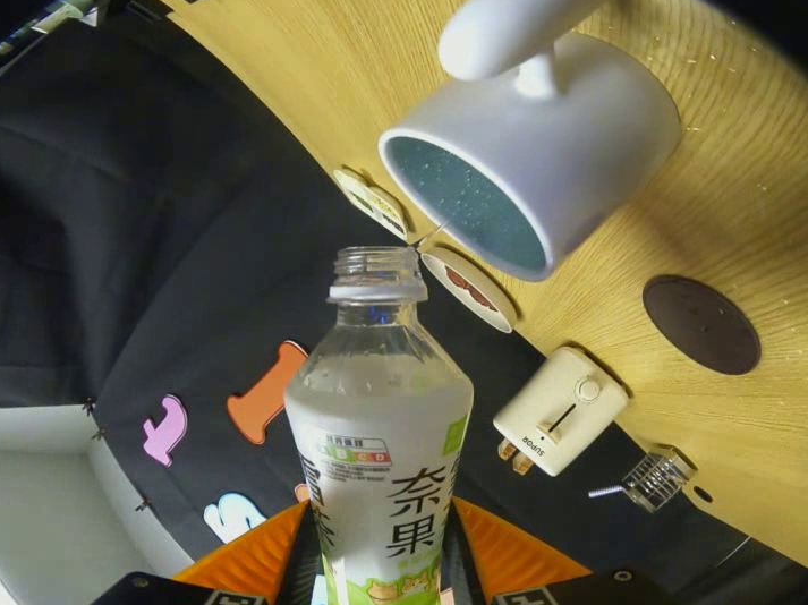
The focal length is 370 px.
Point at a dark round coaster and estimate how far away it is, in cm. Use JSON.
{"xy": [702, 324], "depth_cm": 19.8}
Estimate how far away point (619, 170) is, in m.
0.097
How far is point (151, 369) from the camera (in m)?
1.125
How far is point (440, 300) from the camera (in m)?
0.817
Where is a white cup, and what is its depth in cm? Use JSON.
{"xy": [543, 146], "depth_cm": 9.0}
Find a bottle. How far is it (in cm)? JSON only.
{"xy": [381, 457], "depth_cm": 9.5}
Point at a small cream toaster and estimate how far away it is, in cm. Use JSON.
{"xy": [559, 409], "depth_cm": 44.8}
